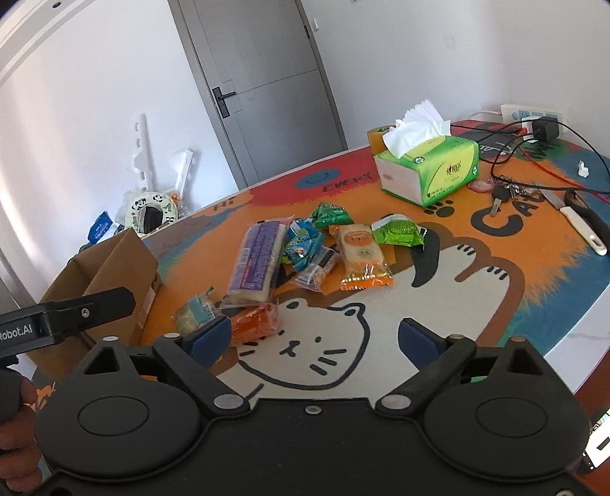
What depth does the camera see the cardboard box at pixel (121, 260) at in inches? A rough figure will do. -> About 12 in
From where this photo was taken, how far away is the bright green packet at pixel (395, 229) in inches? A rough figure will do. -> About 11 in
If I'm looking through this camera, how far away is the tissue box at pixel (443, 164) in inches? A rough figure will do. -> About 13 in
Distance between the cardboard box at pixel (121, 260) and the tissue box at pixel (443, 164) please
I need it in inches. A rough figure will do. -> About 17 in
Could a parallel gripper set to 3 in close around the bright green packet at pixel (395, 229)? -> Yep
